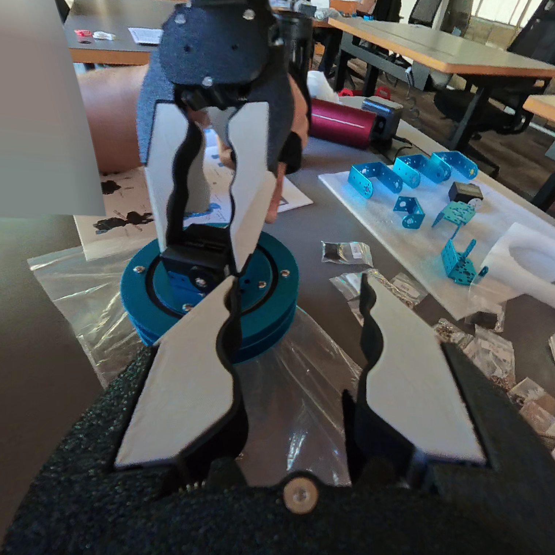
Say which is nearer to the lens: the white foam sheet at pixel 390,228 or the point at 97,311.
the point at 97,311

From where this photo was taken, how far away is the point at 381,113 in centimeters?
59.4 cm

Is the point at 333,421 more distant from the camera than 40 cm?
no

